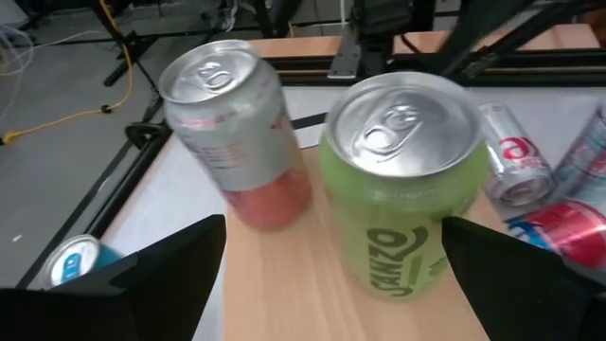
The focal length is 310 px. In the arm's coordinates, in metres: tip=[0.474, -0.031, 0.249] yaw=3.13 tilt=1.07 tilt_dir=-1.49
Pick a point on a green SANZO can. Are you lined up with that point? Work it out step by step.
Green SANZO can: at (404, 164)
Spot straight below the gripper: (351, 315)
Offset right in the image ≈ 0.026 m
Offset up in the image ≈ 0.011 m
Image right, in the arm's axes = (cos(yaw), sin(yaw)) = (cos(3.13), sin(3.13)) = (-1.000, 0.012)
Image up, in the arm's axes = (-sin(yaw), cos(yaw)) = (-0.012, -1.000)
Move = offset right × image right + offset up × image up = 0.026 × (-1.000, 0.012) + 0.011 × (-0.012, -1.000) = (-0.026, -0.011) m
Goal = tip + move = (0.474, -0.031) + (-0.026, -0.011) = (0.448, -0.042) m
Distance to move = √((-0.026)² + (-0.011)²) = 0.028 m
Lined up (within 0.02 m)? 0.028 ≥ 0.02, so no
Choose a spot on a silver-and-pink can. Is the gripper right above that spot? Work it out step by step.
Silver-and-pink can: at (228, 119)
Spot straight below the gripper: (351, 315)
Offset right in the image ≈ -0.048 m
Offset up in the image ≈ 0.060 m
Image right, in the arm's axes = (cos(yaw), sin(yaw)) = (cos(3.13), sin(3.13)) = (-1.000, 0.012)
Image up, in the arm's axes = (-sin(yaw), cos(yaw)) = (-0.012, -1.000)
Move = offset right × image right + offset up × image up = -0.048 × (-1.000, 0.012) + 0.060 × (-0.012, -1.000) = (0.047, -0.061) m
Goal = tip + move = (0.474, -0.031) + (0.047, -0.061) = (0.521, -0.092) m
Distance to move = √(0.047² + (-0.061)²) = 0.077 m
Lined up (within 0.02 m)? 0.077 ≥ 0.02, so no
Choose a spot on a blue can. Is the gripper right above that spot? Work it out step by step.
Blue can: at (80, 256)
Spot straight below the gripper: (351, 315)
Offset right in the image ≈ -0.237 m
Offset up in the image ≈ 0.064 m
Image right, in the arm's axes = (cos(yaw), sin(yaw)) = (cos(3.13), sin(3.13)) = (-1.000, 0.012)
Image up, in the arm's axes = (-sin(yaw), cos(yaw)) = (-0.012, -1.000)
Move = offset right × image right + offset up × image up = -0.237 × (-1.000, 0.012) + 0.064 × (-0.012, -1.000) = (0.236, -0.067) m
Goal = tip + move = (0.474, -0.031) + (0.236, -0.067) = (0.710, -0.098) m
Distance to move = √(0.236² + (-0.067)²) = 0.245 m
Lined up (within 0.02 m)? 0.245 ≥ 0.02, so no
